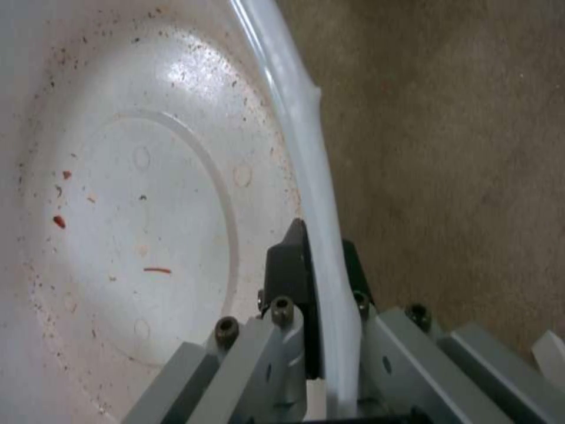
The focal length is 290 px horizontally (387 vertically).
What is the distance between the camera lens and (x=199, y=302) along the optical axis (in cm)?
18.1

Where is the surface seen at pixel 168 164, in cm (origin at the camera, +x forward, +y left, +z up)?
(17.3, 6.9, 2.2)

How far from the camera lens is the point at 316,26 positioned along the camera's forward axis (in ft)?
2.23

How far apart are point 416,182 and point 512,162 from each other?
18.0cm

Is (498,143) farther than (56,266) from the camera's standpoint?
Yes

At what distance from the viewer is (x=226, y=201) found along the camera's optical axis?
0.564 feet

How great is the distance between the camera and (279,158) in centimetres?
16.2

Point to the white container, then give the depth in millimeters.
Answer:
[130, 201], 179 millimeters

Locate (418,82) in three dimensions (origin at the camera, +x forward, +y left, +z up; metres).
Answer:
(0.625, -0.294, 0.214)

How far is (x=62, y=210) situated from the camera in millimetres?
181

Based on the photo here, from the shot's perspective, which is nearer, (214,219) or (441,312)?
(214,219)

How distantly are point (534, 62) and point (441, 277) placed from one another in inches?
14.39

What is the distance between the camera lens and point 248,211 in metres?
0.17

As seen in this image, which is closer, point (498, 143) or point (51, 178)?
point (51, 178)

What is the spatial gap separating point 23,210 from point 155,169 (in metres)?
0.09

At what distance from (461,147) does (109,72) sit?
656 millimetres

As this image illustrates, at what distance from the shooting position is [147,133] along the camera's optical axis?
0.17m

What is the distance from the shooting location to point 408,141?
0.65 meters
